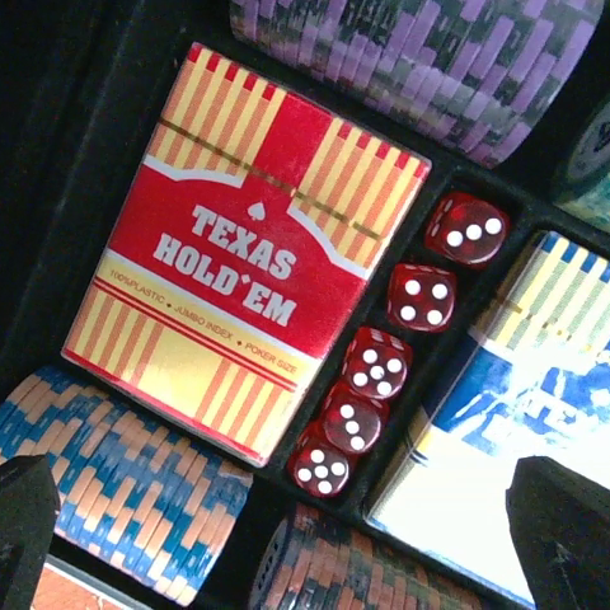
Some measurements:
To back off from the translucent red die at <468, 229>, should the gripper slide right or left? Answer in JSON.
Answer: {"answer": "left"}
In the frame, is the translucent red die at <468, 229> to the right or to the left of the red-and-yellow striped card box at <264, 209>? Answer in JSON.
Answer: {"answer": "right"}
Moving forward 100 millimeters, would the gripper's fingertips go farther than the red-and-yellow striped card box at <264, 209>? Answer in JSON.
Answer: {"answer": true}
Moving 70 millimeters along the pointing direction, do the gripper's fingertips undershoot the translucent red die at <468, 229>? Answer in JSON.
Answer: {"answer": false}
